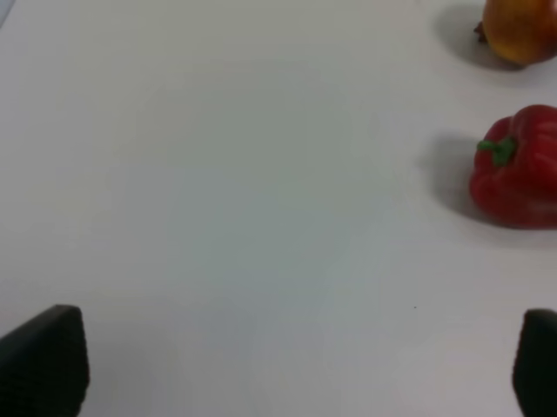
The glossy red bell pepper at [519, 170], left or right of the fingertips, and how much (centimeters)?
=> 13.2 centimeters right
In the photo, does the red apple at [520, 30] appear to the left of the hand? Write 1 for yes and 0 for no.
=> 0
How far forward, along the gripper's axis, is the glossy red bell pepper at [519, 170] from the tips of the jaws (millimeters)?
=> about 185 millimeters
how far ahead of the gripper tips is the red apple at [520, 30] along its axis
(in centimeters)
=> about 28.6 centimeters
